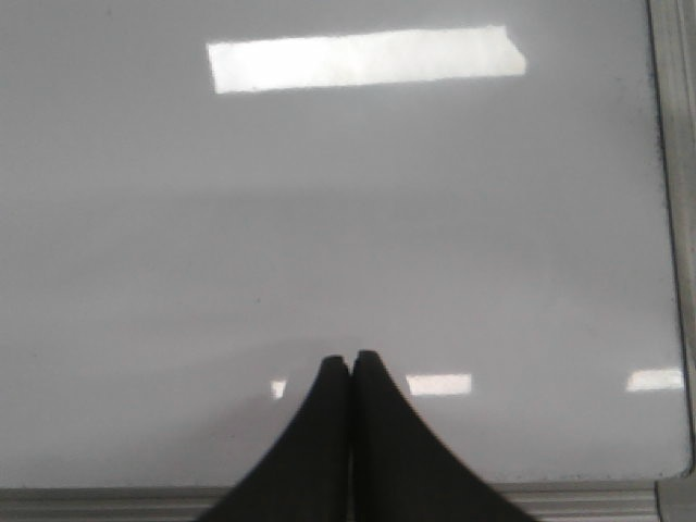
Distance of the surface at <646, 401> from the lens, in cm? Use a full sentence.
The range from the camera to the surface at <646, 401> is 16cm.
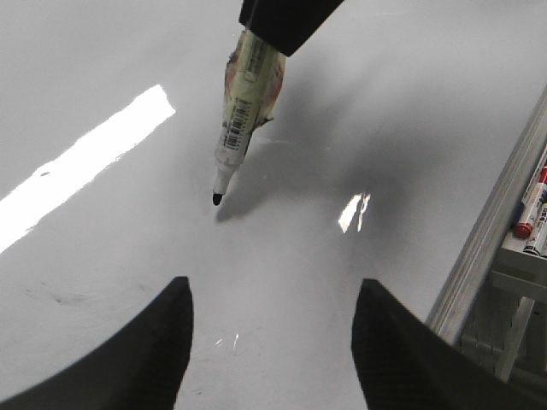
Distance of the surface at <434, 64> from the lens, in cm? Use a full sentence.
The range from the camera to the surface at <434, 64> is 33cm.
